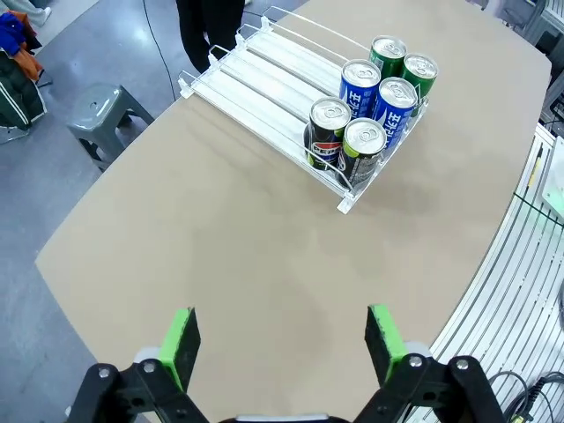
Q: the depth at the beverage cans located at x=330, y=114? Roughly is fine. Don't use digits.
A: Thirty-eight centimetres.
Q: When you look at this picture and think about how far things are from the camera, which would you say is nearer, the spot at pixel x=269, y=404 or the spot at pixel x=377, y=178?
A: The spot at pixel x=269, y=404.
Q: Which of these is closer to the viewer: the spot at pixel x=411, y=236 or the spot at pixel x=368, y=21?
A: The spot at pixel x=411, y=236.
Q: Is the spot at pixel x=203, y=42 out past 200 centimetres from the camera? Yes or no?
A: No.
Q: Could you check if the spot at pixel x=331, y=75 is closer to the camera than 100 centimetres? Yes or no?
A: Yes.
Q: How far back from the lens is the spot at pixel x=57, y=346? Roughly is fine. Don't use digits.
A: One hundred twenty-one centimetres.
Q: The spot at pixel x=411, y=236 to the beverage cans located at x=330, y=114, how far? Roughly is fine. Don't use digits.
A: Twenty-two centimetres.
